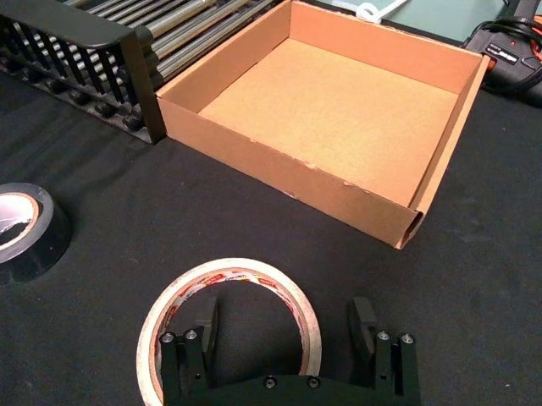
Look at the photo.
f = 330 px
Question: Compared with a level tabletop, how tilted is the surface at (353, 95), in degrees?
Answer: 0°.

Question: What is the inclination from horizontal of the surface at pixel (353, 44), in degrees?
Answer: 87°.

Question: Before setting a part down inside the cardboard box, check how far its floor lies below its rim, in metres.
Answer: 0.038 m.

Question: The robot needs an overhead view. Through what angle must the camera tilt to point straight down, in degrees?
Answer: 38°.

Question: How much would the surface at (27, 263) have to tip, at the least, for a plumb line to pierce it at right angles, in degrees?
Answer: 89°.

